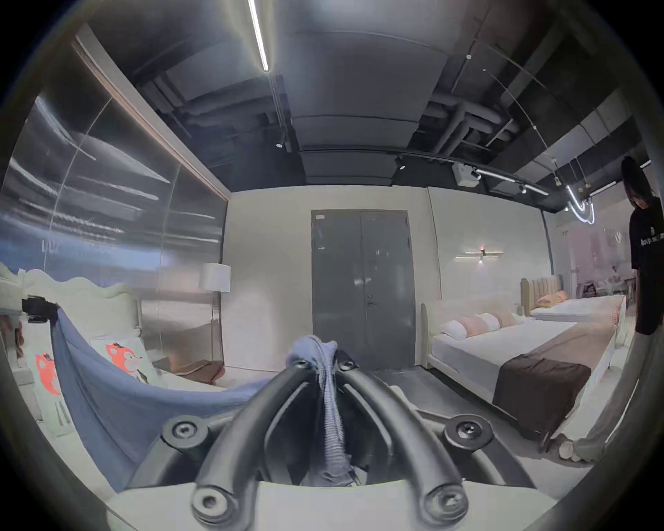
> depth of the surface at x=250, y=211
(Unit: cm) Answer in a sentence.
The range from the camera to the surface at x=250, y=211 is 280.7 centimetres.
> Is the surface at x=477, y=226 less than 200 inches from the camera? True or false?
true
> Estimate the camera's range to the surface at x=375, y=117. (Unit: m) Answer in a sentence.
From the viewpoint of this photo, the surface at x=375, y=117 is 1.550 metres away.
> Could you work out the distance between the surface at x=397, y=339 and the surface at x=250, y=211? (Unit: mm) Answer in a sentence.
The surface at x=397, y=339 and the surface at x=250, y=211 are 2893 millimetres apart.
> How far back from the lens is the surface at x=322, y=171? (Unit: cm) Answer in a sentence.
From the viewpoint of this photo, the surface at x=322, y=171 is 255.2 centimetres away.
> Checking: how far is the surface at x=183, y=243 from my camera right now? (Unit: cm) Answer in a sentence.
Along the camera's viewing axis, the surface at x=183, y=243 is 181.6 centimetres out.
